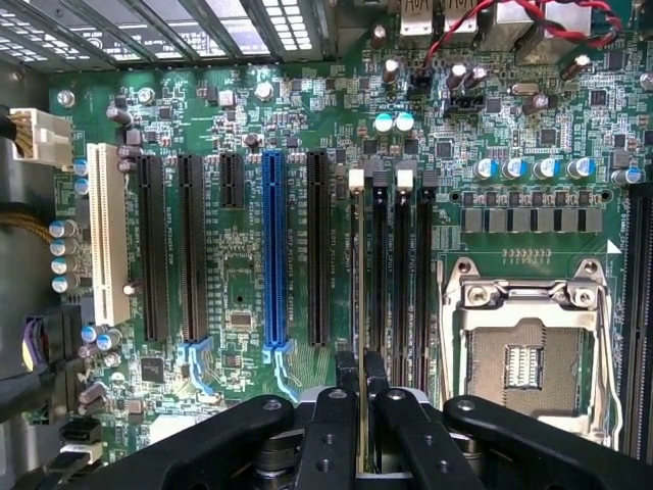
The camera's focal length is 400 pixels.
* **more distant of point 504,29 / point 453,373:** point 453,373
* **point 623,149 depth:** 176 mm
* **distance from camera to point 146,177:** 188 mm
* **distance from camera to point 606,47:** 174 mm
* **camera range to point 68,175:** 201 mm
* **point 639,349 depth (from camera):** 180 mm
